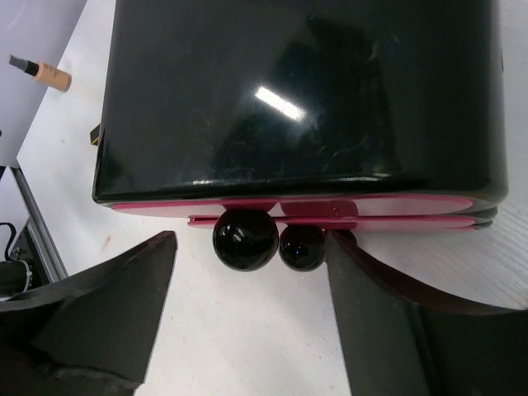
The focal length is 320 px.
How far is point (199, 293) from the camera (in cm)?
36.1
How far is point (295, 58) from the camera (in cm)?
10.6
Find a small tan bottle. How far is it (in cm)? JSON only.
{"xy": [44, 73], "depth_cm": 57.5}
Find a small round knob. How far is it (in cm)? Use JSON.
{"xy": [244, 234], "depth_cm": 14.1}
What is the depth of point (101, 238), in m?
0.48
